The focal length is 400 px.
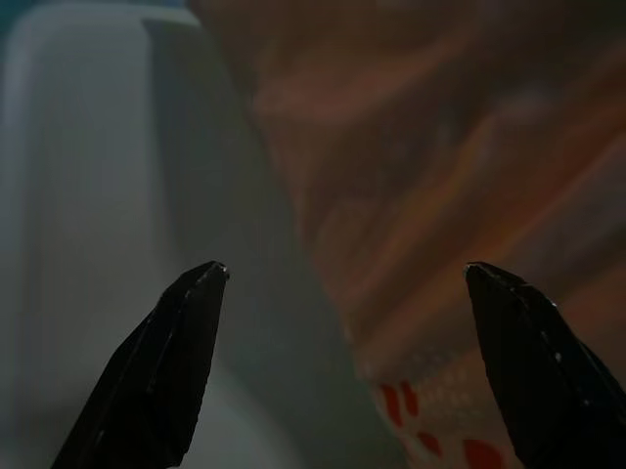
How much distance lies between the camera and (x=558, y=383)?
0.071 meters

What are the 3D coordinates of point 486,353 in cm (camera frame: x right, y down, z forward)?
(4.2, 3.0, 9.9)

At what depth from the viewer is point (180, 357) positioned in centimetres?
7.7

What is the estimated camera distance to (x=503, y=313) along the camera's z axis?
0.299ft

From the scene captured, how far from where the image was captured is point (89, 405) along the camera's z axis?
66 mm

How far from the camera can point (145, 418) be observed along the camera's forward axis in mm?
67

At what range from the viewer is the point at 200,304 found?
0.092 metres

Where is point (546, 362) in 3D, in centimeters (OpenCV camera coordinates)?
(4.2, 2.4, 7.4)

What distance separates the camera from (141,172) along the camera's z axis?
328 mm

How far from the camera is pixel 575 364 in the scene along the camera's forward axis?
0.071 meters

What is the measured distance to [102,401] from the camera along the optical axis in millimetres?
66
